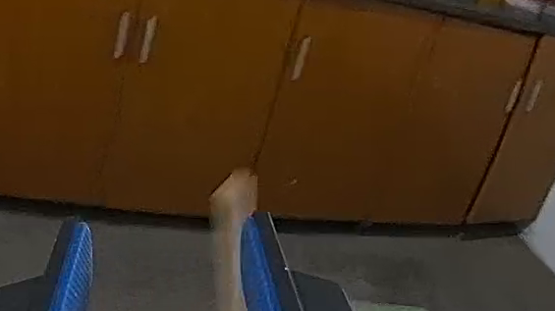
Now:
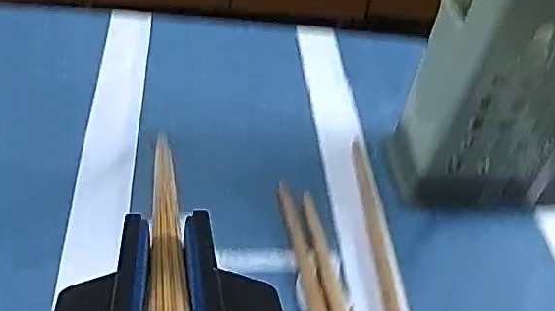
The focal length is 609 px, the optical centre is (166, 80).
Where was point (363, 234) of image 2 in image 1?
out of view
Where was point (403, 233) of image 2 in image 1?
out of view
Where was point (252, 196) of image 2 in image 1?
out of view
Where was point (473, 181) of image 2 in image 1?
out of view
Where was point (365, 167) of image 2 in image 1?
out of view
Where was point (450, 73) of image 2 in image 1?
out of view
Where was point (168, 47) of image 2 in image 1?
out of view
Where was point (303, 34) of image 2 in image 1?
out of view
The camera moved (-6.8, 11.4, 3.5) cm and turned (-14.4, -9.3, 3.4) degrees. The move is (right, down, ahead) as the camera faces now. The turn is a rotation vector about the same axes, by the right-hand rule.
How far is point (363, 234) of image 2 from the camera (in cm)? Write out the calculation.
Same point in image 1: out of view, so can't triangulate
Estimated depth ~ 28.7 cm
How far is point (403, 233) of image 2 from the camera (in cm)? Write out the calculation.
Same point in image 1: out of view, so can't triangulate
Estimated depth ~ 29.0 cm
